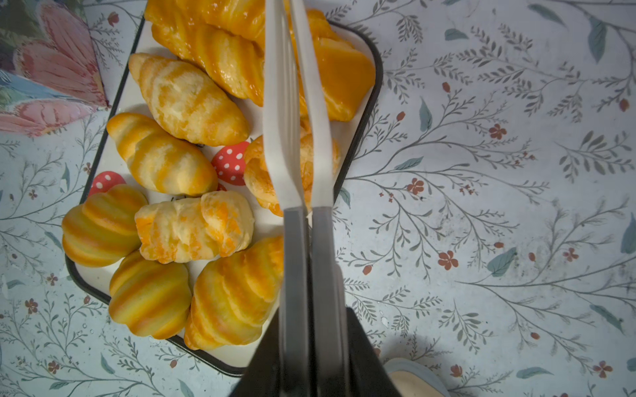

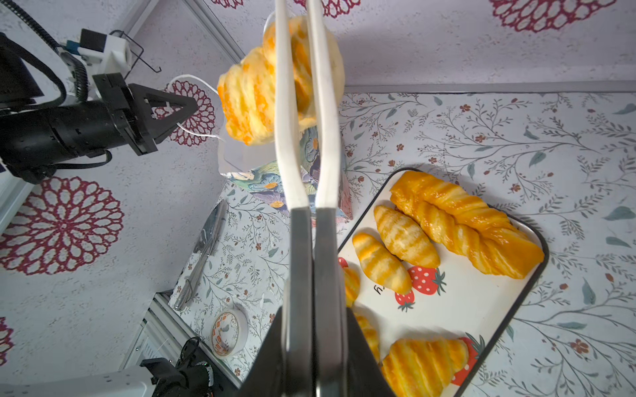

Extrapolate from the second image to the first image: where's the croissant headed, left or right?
Left
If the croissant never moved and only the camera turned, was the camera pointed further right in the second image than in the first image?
No
